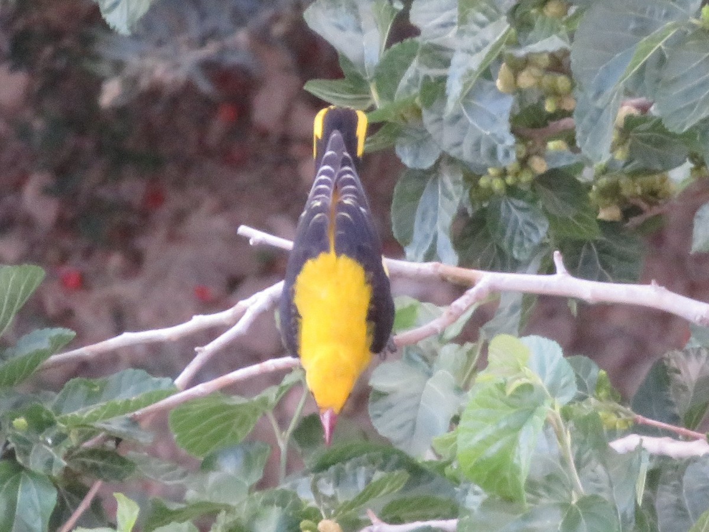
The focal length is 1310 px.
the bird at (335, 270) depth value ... 32in
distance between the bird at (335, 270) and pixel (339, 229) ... 1in
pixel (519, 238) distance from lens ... 26in
